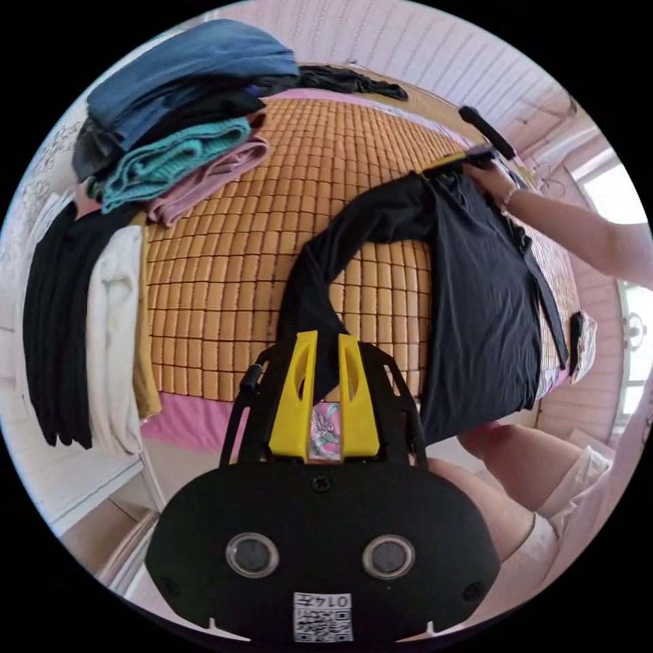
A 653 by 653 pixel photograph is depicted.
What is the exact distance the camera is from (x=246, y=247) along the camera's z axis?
10.05 inches

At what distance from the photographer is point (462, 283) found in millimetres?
305

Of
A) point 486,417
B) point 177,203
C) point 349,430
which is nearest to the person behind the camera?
point 349,430

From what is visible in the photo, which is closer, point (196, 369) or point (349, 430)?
point (349, 430)

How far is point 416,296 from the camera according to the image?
287 mm

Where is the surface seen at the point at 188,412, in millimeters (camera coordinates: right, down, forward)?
(-214, 121, 229)

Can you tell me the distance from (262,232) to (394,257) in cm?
21.2

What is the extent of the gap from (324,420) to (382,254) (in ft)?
0.878

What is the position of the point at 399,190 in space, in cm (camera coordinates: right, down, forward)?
(13.5, -27.3, 29.5)

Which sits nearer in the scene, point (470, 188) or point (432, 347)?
point (432, 347)

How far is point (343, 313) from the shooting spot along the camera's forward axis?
26.9 cm

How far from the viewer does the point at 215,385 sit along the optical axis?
0.237 metres

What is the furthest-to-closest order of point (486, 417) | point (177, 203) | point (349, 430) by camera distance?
point (486, 417)
point (177, 203)
point (349, 430)

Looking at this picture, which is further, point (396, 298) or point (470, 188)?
point (470, 188)

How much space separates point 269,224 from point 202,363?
0.232m

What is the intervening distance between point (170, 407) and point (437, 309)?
0.457 metres

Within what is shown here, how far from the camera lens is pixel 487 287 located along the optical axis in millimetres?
321

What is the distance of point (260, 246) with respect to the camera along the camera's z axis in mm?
260

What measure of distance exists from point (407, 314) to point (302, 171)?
32.5 cm

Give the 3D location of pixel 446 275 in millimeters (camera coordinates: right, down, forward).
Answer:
(207, -101, 294)

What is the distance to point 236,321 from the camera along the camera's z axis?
0.247 m

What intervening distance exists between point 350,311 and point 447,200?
0.358 metres

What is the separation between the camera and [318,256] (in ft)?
0.833
